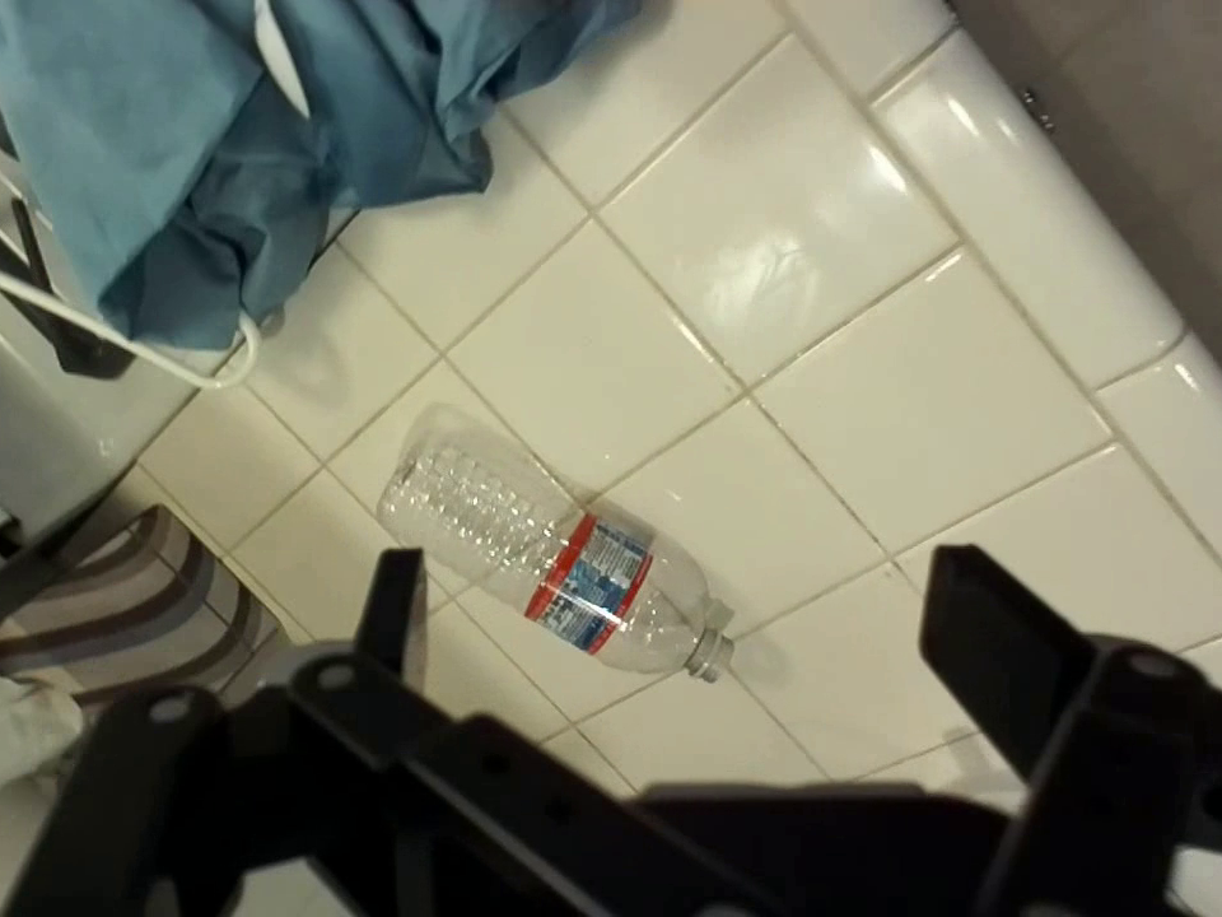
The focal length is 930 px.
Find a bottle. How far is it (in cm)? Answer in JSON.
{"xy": [577, 564], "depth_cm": 45.6}
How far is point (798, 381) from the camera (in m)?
0.434
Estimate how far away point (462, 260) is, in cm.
46.2
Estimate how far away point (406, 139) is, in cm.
38.6
